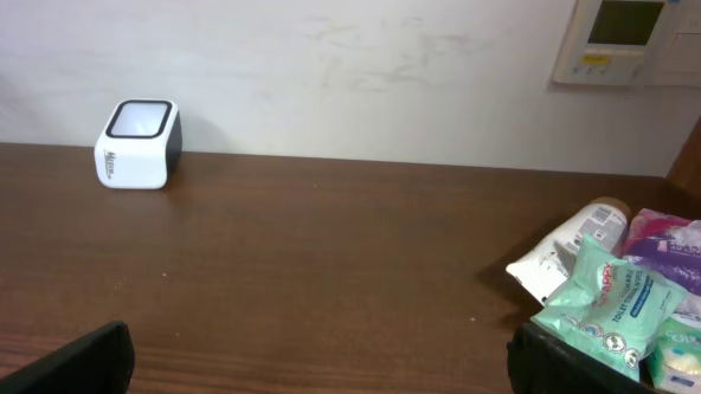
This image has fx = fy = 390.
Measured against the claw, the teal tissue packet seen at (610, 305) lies right.
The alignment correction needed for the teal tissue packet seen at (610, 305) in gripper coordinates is 22.2 centimetres right and 12.2 centimetres down.
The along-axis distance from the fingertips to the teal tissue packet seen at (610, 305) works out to 16.2 centimetres.
